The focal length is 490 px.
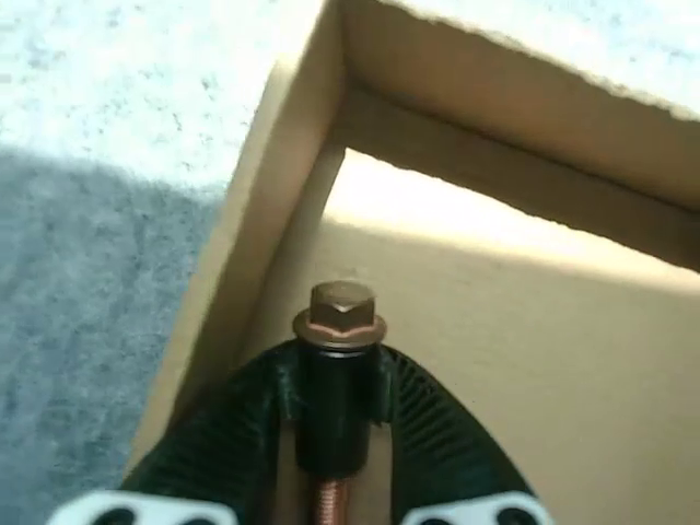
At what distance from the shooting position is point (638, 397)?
0.145 metres

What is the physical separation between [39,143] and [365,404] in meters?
0.110

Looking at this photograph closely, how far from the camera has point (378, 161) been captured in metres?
0.139

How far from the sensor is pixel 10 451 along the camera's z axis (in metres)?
0.131

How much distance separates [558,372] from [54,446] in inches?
5.53

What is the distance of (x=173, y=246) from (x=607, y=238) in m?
0.123

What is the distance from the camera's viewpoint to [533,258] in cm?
14.2

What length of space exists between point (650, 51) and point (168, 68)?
140mm

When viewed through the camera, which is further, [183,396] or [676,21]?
[676,21]

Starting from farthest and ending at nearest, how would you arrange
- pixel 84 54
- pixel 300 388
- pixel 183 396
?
pixel 84 54, pixel 300 388, pixel 183 396

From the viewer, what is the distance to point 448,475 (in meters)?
0.083

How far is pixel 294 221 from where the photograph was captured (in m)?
0.136

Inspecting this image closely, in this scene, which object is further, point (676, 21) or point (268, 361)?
point (676, 21)

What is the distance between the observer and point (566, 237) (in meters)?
0.143

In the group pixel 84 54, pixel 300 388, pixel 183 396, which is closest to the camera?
pixel 183 396

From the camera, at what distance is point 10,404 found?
0.131 m

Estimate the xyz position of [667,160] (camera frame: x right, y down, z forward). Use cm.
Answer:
(7.2, -2.4, 11.6)

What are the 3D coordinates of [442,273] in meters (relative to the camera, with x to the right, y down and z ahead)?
(0.023, 0.003, 0.140)

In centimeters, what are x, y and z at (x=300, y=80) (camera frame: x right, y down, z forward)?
(-1.1, -3.3, 9.0)

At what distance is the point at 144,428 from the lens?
0.272 ft

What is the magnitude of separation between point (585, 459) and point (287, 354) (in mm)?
94

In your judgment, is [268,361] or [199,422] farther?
[268,361]

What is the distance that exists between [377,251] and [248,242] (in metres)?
0.050
